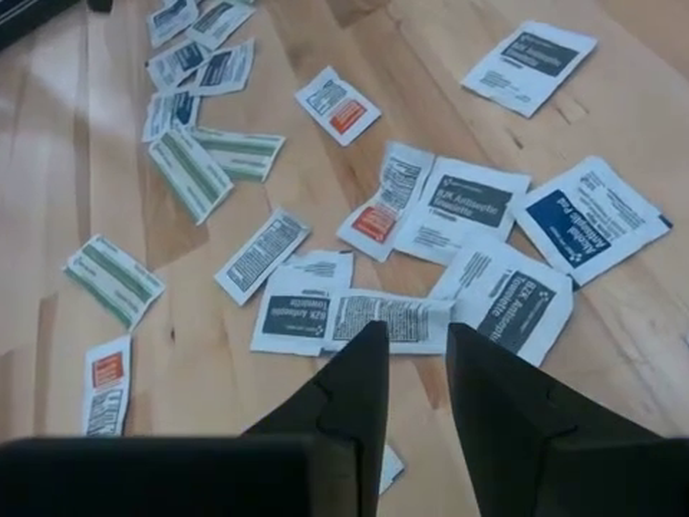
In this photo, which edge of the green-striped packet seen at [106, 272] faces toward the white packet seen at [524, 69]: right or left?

Right

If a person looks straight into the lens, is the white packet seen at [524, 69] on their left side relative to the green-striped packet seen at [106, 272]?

Yes

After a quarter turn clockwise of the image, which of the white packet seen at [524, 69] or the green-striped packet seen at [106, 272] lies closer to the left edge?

The green-striped packet

